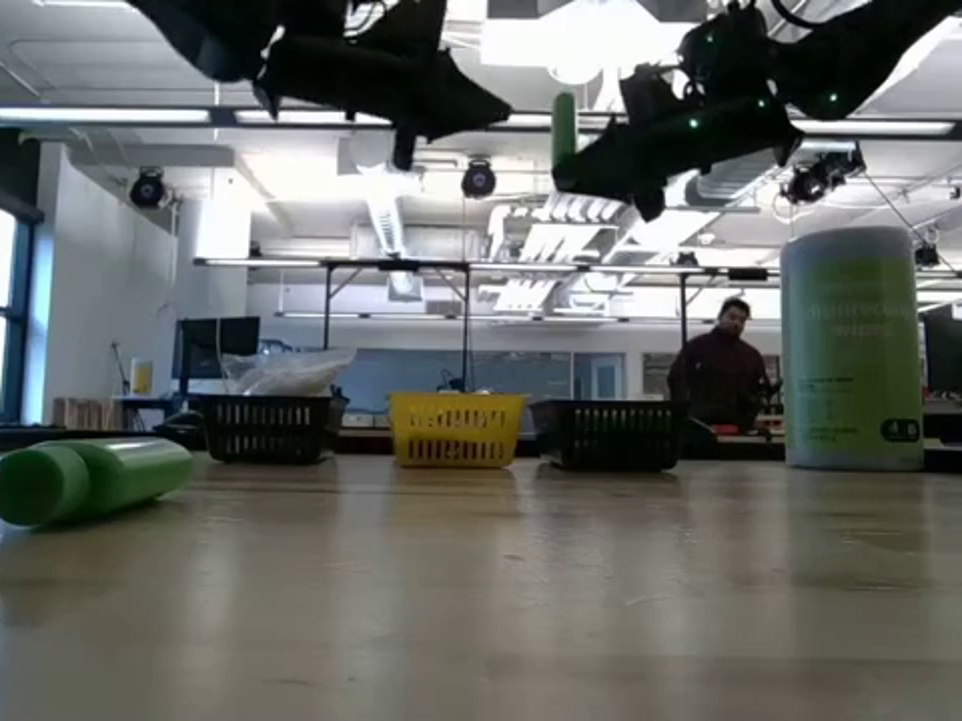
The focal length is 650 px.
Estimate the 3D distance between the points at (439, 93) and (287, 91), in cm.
13.4
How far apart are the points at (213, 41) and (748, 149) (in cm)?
47.8
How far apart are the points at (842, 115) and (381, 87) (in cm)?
40.3
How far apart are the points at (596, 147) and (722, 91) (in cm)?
12.8
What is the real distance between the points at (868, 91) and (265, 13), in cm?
50.7
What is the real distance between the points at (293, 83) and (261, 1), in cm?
6.5
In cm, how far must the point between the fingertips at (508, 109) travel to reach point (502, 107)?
1.1
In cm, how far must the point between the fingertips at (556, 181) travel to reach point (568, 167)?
2.3
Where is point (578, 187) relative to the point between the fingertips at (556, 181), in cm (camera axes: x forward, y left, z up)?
0.1, -2.3, -0.6
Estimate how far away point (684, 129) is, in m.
0.606
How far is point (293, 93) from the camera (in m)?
0.569
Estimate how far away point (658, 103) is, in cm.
62.1
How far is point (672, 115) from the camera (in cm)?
62.2
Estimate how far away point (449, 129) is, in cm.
59.8
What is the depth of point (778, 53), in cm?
55.5
